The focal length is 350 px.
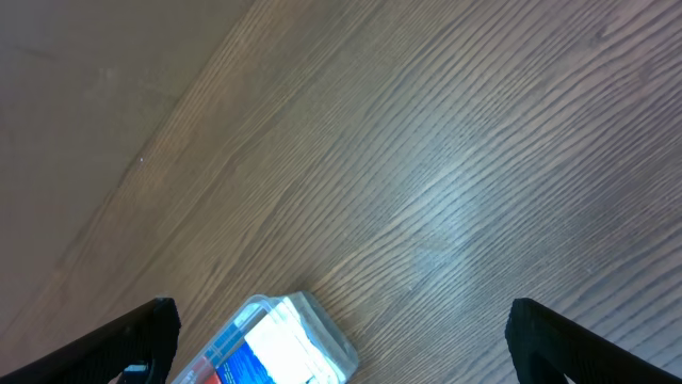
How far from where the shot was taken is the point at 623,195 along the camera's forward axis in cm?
30.7

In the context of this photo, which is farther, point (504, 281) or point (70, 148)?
point (70, 148)

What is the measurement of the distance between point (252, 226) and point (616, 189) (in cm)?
41.4

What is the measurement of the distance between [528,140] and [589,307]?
6.50 inches

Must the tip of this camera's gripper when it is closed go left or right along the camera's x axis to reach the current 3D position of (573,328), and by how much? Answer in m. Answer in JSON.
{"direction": "right", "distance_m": 0.050}

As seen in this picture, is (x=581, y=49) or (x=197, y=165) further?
(x=197, y=165)

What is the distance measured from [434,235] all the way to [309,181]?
0.17m

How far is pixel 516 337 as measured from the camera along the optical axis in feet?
0.29

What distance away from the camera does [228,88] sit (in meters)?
0.52

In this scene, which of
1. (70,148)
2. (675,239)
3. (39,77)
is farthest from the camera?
(70,148)

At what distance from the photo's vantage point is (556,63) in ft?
1.10

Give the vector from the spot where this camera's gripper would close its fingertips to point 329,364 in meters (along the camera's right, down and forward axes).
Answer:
(-0.009, 0.152, 0.276)

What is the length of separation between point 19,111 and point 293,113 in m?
0.34

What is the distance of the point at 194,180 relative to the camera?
53.6 cm

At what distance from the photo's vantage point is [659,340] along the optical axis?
0.29 metres

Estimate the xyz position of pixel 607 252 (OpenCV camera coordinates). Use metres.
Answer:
(0.244, 0.056, 0.310)

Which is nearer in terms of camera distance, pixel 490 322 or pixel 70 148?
pixel 490 322

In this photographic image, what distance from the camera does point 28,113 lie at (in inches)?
17.14

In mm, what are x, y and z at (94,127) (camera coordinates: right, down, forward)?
(-360, -93, 507)

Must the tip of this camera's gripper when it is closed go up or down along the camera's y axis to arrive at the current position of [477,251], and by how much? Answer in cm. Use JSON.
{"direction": "down", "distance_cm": 2.8}

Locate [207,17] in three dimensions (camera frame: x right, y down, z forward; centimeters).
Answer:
(-18.3, -24.2, 48.2)

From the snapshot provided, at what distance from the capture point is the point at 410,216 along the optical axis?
1.276 feet

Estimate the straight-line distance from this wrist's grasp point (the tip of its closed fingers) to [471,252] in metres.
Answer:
0.30

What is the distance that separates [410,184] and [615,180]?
7.39 inches

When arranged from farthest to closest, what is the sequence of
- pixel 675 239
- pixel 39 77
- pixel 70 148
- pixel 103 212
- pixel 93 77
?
pixel 103 212 > pixel 70 148 > pixel 93 77 > pixel 39 77 > pixel 675 239

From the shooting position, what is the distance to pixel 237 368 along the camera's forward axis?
1.430ft

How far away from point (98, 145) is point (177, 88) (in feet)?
0.50
